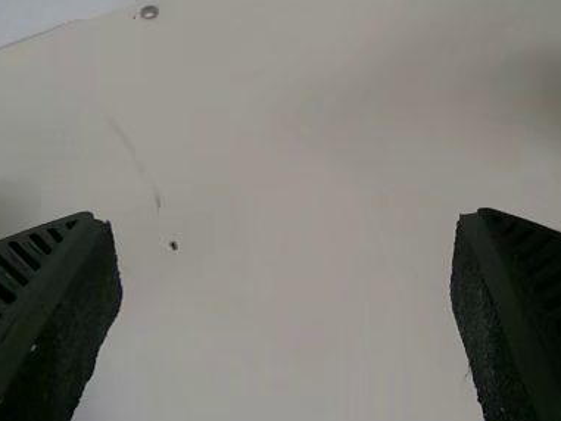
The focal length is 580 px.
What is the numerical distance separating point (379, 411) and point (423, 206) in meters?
0.135

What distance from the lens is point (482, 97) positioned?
0.413 meters

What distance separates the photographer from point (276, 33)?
454 millimetres

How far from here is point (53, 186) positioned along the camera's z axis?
425mm

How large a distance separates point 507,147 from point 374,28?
14.2cm

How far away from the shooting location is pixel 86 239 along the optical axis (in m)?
0.112

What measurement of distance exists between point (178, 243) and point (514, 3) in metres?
0.322

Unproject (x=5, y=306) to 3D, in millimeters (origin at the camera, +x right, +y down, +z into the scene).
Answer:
(-42, 15, 93)

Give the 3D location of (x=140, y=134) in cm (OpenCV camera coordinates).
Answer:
(-10.3, -5.7, 43.3)

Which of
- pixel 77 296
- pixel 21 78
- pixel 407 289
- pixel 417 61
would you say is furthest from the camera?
pixel 21 78

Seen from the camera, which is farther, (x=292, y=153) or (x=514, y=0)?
(x=514, y=0)

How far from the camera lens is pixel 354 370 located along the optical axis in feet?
1.161

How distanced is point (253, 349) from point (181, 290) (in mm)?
62

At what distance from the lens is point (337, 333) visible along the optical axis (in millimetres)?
363

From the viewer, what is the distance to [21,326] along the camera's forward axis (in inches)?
3.52

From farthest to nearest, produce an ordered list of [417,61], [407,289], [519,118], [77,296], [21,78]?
[21,78]
[417,61]
[519,118]
[407,289]
[77,296]

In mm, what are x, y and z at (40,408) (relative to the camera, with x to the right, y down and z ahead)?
(-35, 29, 89)

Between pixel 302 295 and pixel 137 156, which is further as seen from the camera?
pixel 137 156

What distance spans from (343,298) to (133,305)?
137 mm

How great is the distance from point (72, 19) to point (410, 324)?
360mm

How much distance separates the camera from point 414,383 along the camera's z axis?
1.138ft

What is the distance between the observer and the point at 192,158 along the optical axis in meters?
0.421
